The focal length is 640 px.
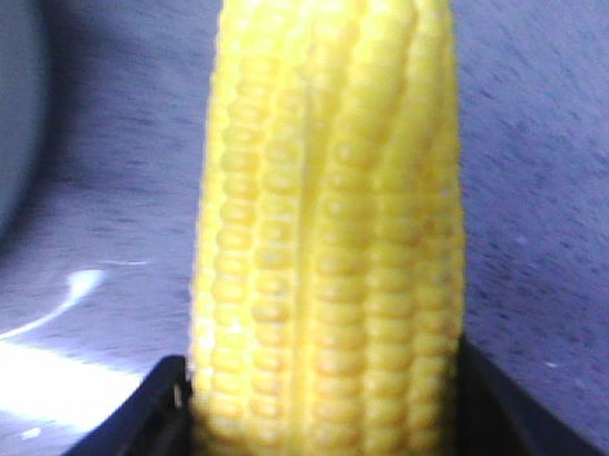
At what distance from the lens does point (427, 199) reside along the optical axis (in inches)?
3.70

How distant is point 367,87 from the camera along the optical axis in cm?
9.0

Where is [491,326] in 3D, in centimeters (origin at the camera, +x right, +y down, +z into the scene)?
(8.4, 4.4, 28.6)

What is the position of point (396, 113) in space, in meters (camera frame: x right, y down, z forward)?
(0.013, -0.017, 0.092)

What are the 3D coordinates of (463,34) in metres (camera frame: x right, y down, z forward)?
(0.075, -0.091, 0.300)

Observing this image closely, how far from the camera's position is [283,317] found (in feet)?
0.289

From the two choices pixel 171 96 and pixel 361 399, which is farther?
pixel 171 96

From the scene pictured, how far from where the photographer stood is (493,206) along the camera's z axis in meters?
0.292

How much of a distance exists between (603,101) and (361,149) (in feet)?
0.816

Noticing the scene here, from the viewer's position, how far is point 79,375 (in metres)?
0.285

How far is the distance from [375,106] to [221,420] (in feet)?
0.163

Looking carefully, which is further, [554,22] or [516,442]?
[554,22]

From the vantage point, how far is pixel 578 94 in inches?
11.68

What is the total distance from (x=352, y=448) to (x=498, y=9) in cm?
26.6

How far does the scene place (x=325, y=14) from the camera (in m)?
0.091

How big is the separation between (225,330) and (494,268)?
221 millimetres

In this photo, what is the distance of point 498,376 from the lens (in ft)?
0.301

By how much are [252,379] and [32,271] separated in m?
0.232

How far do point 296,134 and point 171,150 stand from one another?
0.216m

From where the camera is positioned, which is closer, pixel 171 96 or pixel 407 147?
pixel 407 147

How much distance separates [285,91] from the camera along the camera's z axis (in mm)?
91
